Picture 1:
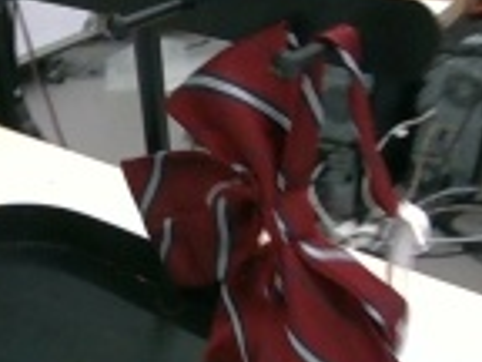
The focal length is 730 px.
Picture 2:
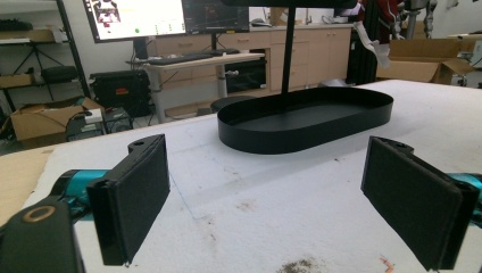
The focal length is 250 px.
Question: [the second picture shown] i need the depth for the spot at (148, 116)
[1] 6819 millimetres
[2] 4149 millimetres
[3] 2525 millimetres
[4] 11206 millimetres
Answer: [3] 2525 millimetres

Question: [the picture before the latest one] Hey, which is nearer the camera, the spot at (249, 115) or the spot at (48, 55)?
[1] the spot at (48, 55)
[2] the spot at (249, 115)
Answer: [2] the spot at (249, 115)

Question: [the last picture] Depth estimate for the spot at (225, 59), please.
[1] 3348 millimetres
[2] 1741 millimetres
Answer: [2] 1741 millimetres

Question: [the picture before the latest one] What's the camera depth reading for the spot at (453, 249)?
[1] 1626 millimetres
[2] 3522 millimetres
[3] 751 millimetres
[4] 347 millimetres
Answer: [1] 1626 millimetres

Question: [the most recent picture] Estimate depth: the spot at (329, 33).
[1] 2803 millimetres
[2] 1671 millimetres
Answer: [1] 2803 millimetres

